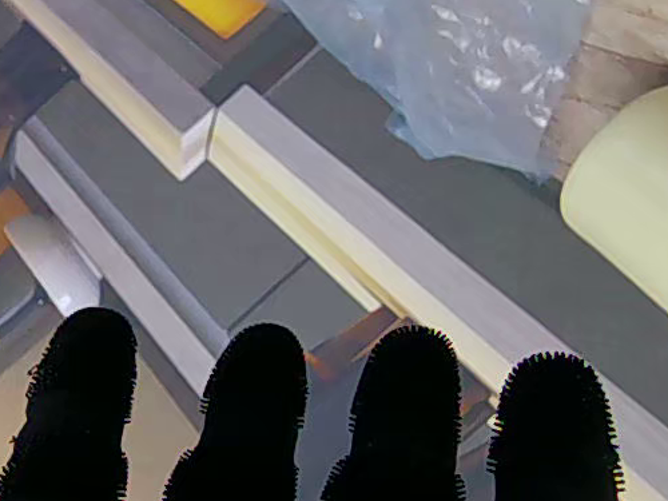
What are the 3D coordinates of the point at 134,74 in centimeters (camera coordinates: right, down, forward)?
(-18.7, -16.6, 66.4)

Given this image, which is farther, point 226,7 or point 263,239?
point 226,7

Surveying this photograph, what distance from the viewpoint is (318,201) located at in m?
0.570

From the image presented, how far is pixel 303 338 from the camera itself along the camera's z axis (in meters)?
0.524

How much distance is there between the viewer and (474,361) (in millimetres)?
498

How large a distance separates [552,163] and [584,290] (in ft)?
0.279

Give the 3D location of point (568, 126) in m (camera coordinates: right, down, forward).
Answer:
(0.131, -0.072, 0.459)

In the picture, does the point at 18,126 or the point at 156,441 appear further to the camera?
the point at 18,126

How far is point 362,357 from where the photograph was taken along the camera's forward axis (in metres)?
0.510

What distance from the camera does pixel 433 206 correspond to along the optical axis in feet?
1.807

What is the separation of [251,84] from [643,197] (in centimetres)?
40.0

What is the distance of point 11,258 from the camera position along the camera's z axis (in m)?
0.608

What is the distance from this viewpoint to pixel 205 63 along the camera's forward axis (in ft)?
2.135

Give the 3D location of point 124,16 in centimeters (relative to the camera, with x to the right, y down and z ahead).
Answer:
(-20.6, -23.1, 69.6)

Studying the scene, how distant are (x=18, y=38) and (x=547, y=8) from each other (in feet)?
1.875

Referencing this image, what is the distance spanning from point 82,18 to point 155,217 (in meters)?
0.261

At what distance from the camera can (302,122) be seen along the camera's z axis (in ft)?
1.988

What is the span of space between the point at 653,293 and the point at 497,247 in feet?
0.730

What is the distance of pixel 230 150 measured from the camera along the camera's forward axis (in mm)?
607

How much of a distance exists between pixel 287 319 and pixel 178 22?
12.82 inches

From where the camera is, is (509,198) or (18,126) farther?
(18,126)
